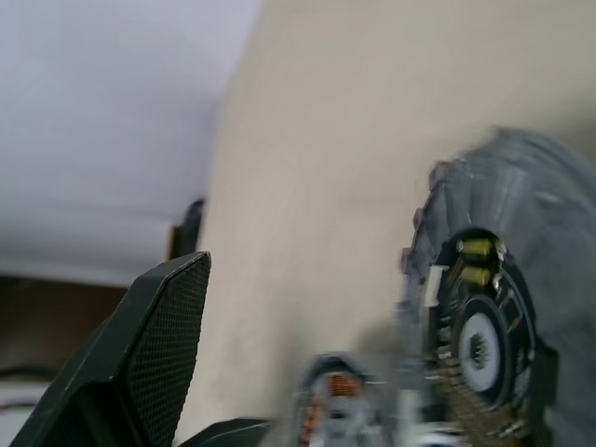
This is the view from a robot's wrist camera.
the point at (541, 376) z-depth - 0.076 metres.
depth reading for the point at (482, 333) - 0.092 metres.
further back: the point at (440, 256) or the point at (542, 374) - The point at (440, 256).
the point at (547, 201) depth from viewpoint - 0.083 metres.
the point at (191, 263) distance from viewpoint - 0.093 metres.
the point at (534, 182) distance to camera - 0.086 metres.
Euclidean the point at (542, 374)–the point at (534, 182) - 0.043 metres.
